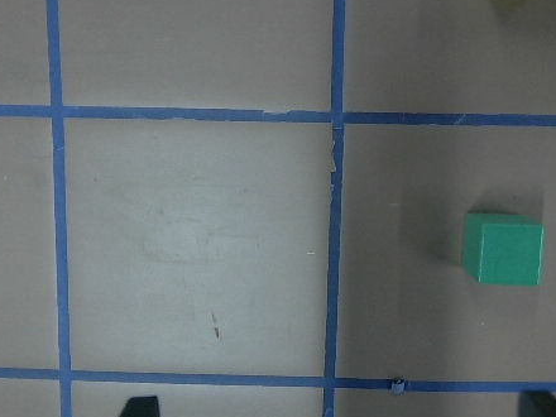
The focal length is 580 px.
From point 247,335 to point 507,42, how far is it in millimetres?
339

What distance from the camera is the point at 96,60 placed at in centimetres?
49.5

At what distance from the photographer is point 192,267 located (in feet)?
1.717

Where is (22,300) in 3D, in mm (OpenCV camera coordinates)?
(-231, 83, 535)

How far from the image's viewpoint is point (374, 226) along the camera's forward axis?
510mm

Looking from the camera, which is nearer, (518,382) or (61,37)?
(61,37)

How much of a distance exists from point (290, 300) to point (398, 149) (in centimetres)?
16.4

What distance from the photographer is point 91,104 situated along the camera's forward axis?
0.501m

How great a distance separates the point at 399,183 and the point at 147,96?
229 mm

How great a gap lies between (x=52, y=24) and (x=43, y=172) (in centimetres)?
12.6

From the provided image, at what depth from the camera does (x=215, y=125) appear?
500mm

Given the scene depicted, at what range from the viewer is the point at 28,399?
0.552 metres

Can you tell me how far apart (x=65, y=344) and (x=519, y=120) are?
44.8 centimetres

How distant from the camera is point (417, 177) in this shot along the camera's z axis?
1.643 feet

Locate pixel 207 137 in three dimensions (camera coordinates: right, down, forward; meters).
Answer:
(-0.060, -0.061, 0.502)

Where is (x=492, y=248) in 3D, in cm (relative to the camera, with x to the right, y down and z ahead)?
(17.0, 3.2, 46.0)

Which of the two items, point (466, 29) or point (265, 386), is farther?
point (265, 386)

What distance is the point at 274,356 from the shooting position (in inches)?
21.04

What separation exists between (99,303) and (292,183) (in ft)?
0.675

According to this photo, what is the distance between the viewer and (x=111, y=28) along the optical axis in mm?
490
